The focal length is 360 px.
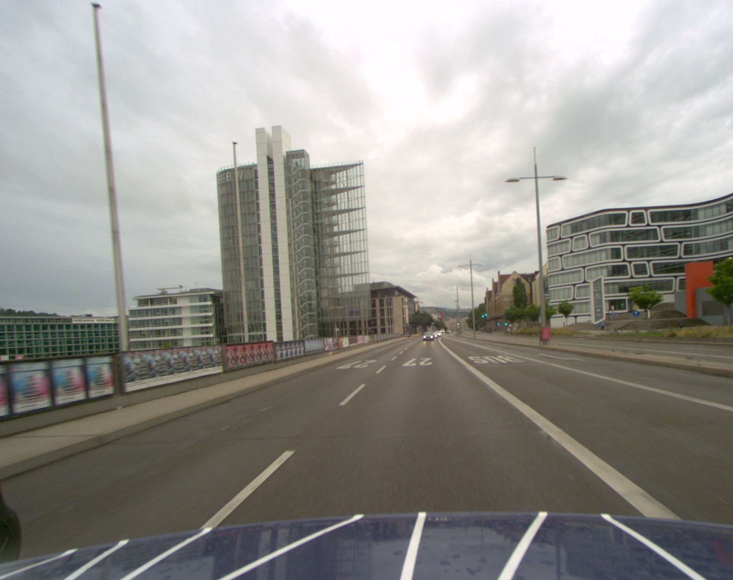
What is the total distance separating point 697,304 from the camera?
46217 mm

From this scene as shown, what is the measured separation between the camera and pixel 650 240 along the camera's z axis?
219 ft

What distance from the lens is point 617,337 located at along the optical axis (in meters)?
31.9

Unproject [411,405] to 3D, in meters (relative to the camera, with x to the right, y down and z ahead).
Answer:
(1.03, 2.56, 7.67)

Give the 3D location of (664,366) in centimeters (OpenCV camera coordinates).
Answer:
(1012, 252, 1045)

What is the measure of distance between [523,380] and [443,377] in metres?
2.59

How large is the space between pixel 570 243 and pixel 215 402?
83.7m

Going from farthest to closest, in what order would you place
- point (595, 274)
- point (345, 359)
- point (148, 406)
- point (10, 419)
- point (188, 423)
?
point (595, 274), point (345, 359), point (148, 406), point (188, 423), point (10, 419)

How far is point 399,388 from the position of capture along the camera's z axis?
10014mm

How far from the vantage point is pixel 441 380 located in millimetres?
10552

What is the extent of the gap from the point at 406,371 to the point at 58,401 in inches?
408

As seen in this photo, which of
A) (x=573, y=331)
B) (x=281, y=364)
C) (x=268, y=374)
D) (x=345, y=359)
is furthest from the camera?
(x=573, y=331)

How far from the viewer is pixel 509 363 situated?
14420 millimetres

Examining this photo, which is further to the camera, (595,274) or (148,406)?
(595,274)

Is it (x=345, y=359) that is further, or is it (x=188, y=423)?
(x=345, y=359)

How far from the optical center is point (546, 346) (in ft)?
71.9

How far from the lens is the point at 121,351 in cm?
906

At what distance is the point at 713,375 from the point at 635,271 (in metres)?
74.0

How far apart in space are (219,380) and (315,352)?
32.3 feet

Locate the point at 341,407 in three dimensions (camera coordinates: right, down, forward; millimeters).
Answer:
(-528, 2658, 8005)

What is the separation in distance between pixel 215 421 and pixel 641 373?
11648mm

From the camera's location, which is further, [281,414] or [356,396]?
[356,396]

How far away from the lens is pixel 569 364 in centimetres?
1298
